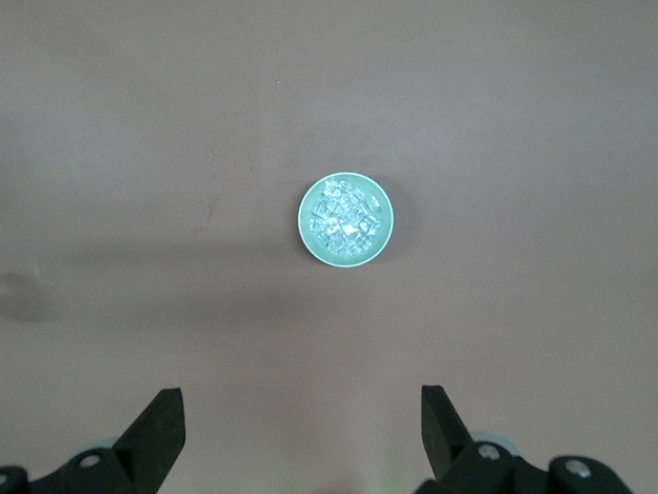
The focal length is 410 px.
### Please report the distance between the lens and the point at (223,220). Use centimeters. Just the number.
63.0

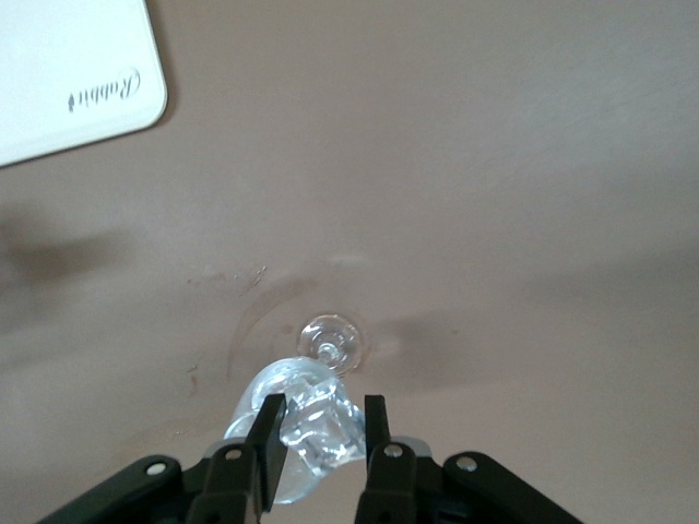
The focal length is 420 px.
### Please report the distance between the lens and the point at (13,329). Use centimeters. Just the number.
50.3

